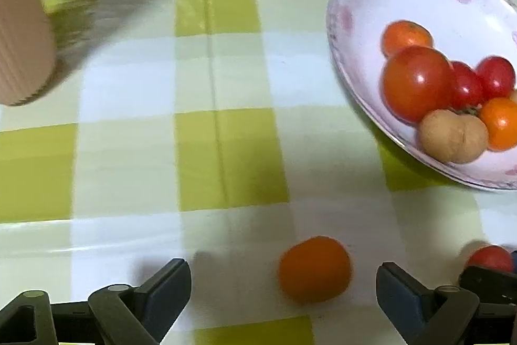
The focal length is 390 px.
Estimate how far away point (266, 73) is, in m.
0.23
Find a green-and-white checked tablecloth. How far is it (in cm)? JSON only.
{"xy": [130, 160], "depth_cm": 19.2}
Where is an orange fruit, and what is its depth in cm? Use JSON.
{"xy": [315, 269], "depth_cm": 16.1}
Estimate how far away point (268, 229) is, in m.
0.19
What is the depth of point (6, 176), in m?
0.17
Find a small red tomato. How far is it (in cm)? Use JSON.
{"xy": [489, 258], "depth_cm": 17.1}
